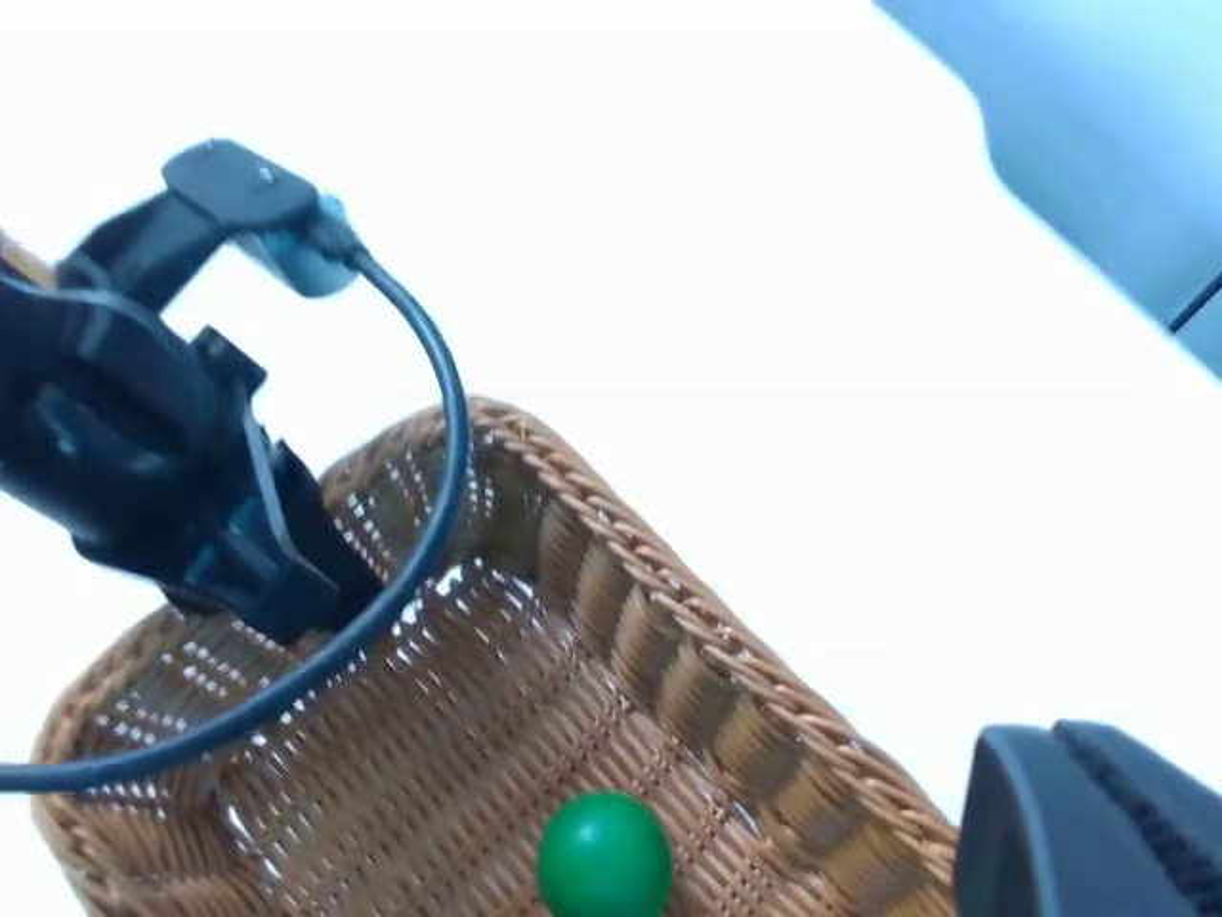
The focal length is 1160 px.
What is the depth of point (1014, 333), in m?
0.555
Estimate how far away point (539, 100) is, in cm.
58.6
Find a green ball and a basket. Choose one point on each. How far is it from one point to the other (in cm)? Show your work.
Green ball: at (604, 849), depth ≈ 39.0 cm
Basket: at (566, 663), depth ≈ 44.8 cm
Gap across the image ≈ 5.5 cm
Depth gap = 44.8 − 39.0 = 5.8 cm
Straight-line distance = √(gap across the image² + depth gap²) = √(5.5² + 5.8²) = 8.0 cm
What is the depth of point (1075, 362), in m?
0.552
